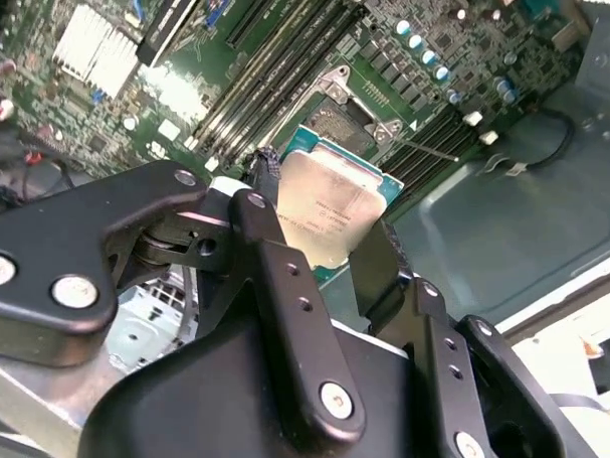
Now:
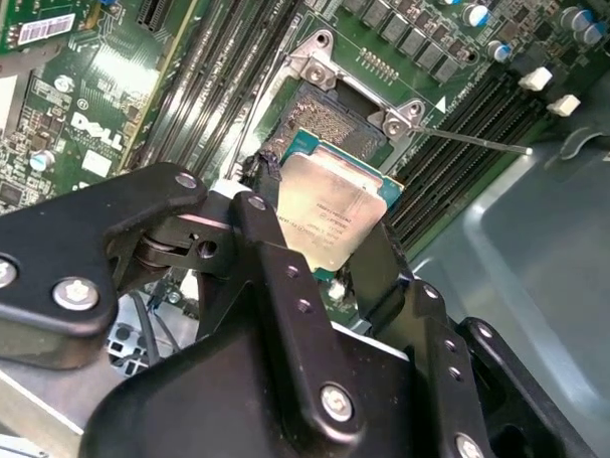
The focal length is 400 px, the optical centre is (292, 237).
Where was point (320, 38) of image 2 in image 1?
[341, 70]
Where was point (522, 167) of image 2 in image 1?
[461, 174]
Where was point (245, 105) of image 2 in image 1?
[285, 105]
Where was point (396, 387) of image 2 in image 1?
on the gripper
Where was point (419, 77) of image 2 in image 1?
[401, 105]
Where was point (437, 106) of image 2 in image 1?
[411, 125]
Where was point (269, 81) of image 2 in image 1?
[304, 92]
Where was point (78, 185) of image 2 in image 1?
[151, 144]
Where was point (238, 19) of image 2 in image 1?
[291, 49]
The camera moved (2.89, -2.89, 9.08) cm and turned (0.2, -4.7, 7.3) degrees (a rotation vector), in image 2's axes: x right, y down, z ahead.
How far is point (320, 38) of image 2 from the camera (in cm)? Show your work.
Same point in image 1: (341, 70)
Lens distortion: small
Corrected for the turn = (341, 70) rotated by (-0.2, 4.7, -7.3) degrees = (353, 63)
Shift in x = 353 - 320 = 33 px
Pixels from centre = 353 - 292 = 61 px
Depth = (focal length * move right - pixels from centre * move ahead) / shift = (400 * 2.89 - 61 * 9.08) / 33 = (1156 - 553.88) / 33 = 602.12 / 33 = 18.2 cm
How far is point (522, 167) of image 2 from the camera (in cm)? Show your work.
Same point in image 1: (461, 174)
Lens distortion: small
Corrected for the turn = (461, 174) rotated by (-0.2, 4.7, -7.3) degrees = (491, 149)
Shift in x = 491 - 522 = -31 px
Pixels from centre = 491 - 292 = 199 px
Depth = (focal length * move right - pixels from centre * move ahead) / shift = (400 * 2.89 - 199 * 9.08) / (-31) = (1156 - 1806.92) / (-31) = -650.92 / (-31) = 21.0 cm
